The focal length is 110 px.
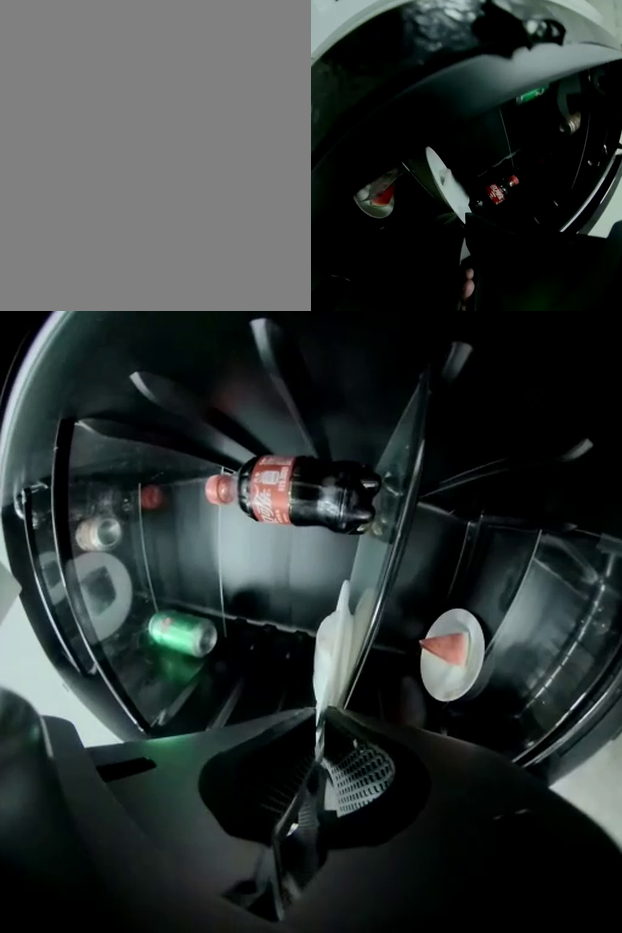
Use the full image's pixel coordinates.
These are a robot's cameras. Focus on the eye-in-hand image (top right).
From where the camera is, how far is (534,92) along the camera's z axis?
0.21 metres

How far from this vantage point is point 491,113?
27.8 cm

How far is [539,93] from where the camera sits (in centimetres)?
21.8

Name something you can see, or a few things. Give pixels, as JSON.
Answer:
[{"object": "door shelf rail", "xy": [599, 193]}, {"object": "plate", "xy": [446, 182]}]

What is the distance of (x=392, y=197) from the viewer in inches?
10.72

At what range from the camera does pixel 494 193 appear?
0.863 feet

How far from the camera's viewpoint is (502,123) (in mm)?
303

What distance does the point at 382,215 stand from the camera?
0.21 meters
